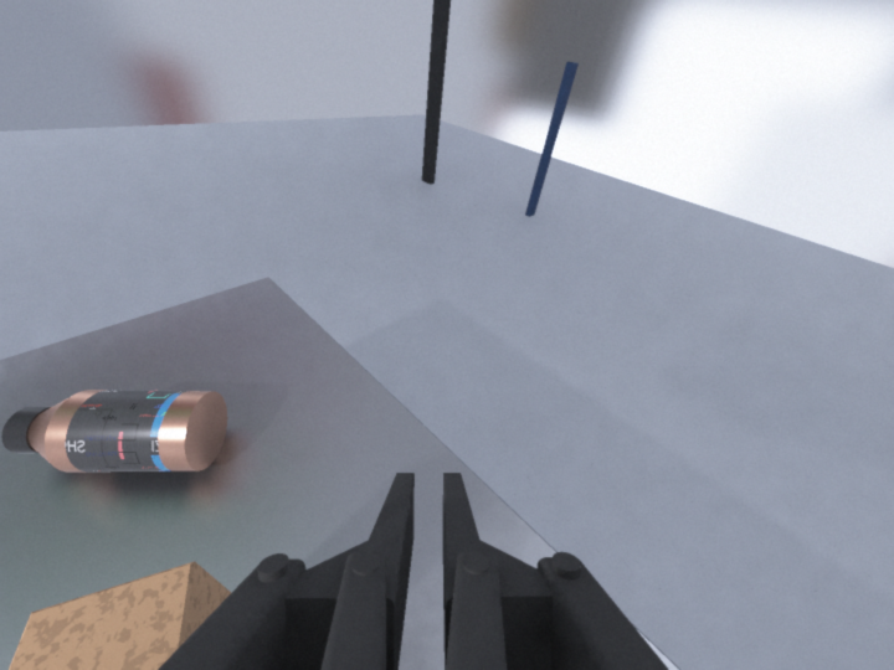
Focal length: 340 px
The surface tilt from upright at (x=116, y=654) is 90°.
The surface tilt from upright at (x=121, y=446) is 35°.
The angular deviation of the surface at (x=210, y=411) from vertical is 0°.
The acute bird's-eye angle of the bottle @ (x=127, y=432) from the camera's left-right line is 4°.
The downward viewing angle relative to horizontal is 41°.
